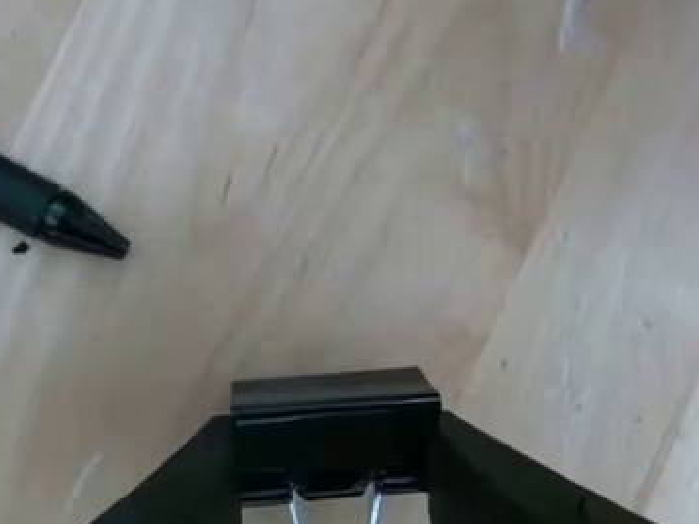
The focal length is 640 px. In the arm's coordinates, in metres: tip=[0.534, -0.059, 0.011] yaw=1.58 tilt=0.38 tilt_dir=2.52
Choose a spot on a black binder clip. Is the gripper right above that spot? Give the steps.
Black binder clip: pixel (334, 432)
Where the gripper would land: (325, 435)
Gap right in the picture ~ -0.002 m
Gap up in the picture ~ 0.003 m
Picture right, in the arm's axes = (cos(yaw), sin(yaw)) = (cos(1.58), sin(1.58)) = (-0.009, 1.000)
Picture up, in the arm's axes = (-sin(yaw), cos(yaw)) = (-1.000, -0.009)
Move = gap right * picture right + gap up * picture up = -0.002 * (-0.009, 1.000) + 0.003 * (-1.000, -0.009) = (-0.003, -0.002) m
New position = tip + move = (0.534, -0.059) + (-0.003, -0.002) = (0.531, -0.061) m
Distance to move = sqrt((-0.003)**2 + (-0.002)**2) = 0.004 m
Lined up (within 0.02 m)? 0.004 < 0.02, so yes
